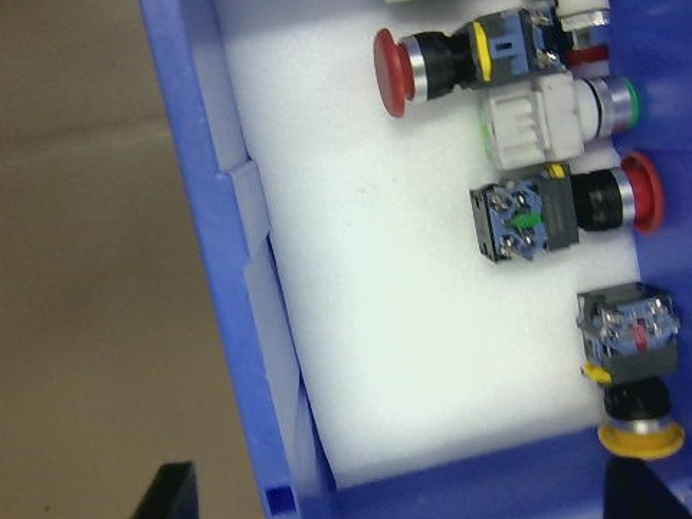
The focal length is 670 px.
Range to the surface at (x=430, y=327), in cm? 33.2 cm
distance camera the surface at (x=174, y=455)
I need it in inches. 14.2 in
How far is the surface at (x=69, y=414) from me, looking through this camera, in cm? 35.3 cm
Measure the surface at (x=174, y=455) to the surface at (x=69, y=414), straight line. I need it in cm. 5.9 cm
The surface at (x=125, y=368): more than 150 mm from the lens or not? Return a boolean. True
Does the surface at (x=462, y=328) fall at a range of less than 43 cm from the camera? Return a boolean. True
